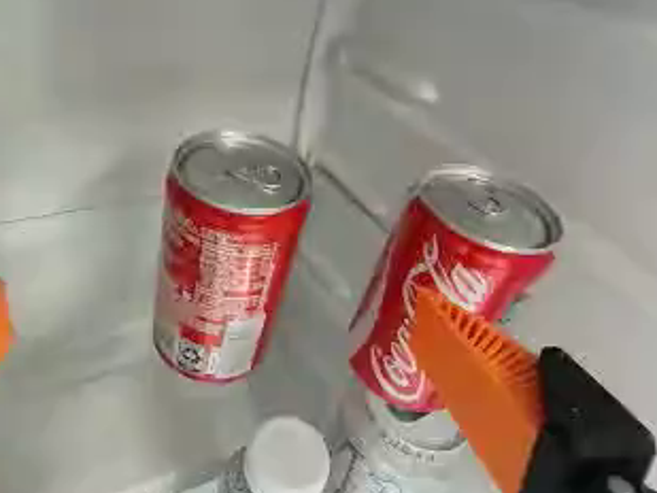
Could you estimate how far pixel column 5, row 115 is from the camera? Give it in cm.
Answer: Approximately 24.9cm.
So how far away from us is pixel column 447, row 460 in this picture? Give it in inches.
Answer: Approximately 10.8in.
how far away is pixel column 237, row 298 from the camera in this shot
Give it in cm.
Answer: Approximately 18.4cm.
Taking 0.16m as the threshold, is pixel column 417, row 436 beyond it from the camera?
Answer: Yes.
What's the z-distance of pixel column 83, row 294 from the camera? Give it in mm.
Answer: Approximately 346mm.
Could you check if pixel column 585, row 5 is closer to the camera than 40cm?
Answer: Yes.
